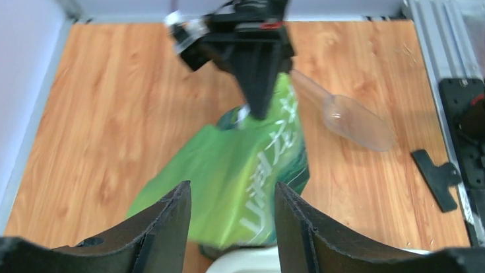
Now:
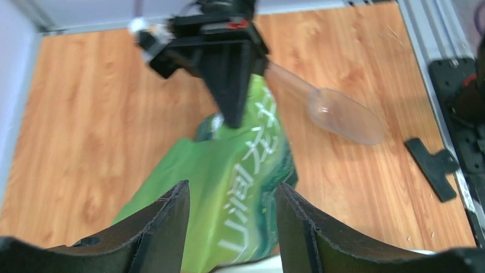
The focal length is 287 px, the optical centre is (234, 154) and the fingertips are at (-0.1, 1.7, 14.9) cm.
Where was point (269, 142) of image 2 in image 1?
[289, 136]
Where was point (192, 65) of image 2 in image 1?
[224, 59]
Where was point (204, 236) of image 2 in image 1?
[227, 214]
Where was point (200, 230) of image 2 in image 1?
[223, 208]
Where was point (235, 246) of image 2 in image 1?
[253, 226]
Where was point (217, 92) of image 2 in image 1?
[245, 86]
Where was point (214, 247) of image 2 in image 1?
[235, 224]
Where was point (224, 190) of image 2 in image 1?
[247, 174]
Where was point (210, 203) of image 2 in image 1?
[234, 185]
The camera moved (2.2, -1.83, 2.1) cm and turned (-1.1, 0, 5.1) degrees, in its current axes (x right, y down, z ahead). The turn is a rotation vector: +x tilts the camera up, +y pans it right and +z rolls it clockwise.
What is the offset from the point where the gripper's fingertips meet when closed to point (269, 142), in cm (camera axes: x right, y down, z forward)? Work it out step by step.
Match in image 1: (289, 136)
Lens distortion: small
Without the rotation = (289, 136) rotated by (1.1, 0, -5.1) degrees = (287, 126)
Parallax in x = 287 - 269 = 18 px
Pixels from centre = 287 - 234 = 53 px
Depth = (focal length × move right - pixels from centre × move ahead) / parallax = (287 × 2.2 - 53 × 2.1) / 18 = (631.4 - 111.3) / 18 = 520.1 / 18 = 28.9 cm
Right of the camera = (x - centre x) × depth / focal length = (269 - 234) × 28.9 / 287 = 3.5 cm
Down from the camera = (y - centre y) × depth / focal length = (142 - 154) × 28.9 / 287 = -1.2 cm
Offset = (right, down, depth) - fingertips = (3.5, -1.2, 28.9) - (-0.1, 1.7, 14.9) = (3.6, -2.9, 14.0) cm
Between the fingers? no
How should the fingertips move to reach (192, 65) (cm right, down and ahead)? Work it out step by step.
Match in image 1: (224, 59)
Lens distortion: small
Without the rotation = (224, 59) rotated by (1.1, 0, -5.1) degrees = (215, 54)
Parallax in x = 215 - 192 = 23 px
Pixels from centre = 215 - 234 = -19 px
Depth = (focal length × move right - pixels from centre × move ahead) / parallax = (287 × 2.2 - (-19) × 2.1) / 23 = (631.4 - (-39.9)) / 23 = 671.3 / 23 = 29.2 cm
Right of the camera = (x - centre x) × depth / focal length = (192 - 234) × 29.2 / 287 = -4.3 cm
Down from the camera = (y - centre y) × depth / focal length = (65 - 154) × 29.2 / 287 = -9.1 cm
Offset = (right, down, depth) - fingertips = (-4.3, -9.1, 29.2) - (-0.1, 1.7, 14.9) = (-4.2, -10.8, 14.3) cm
Between the fingers? no
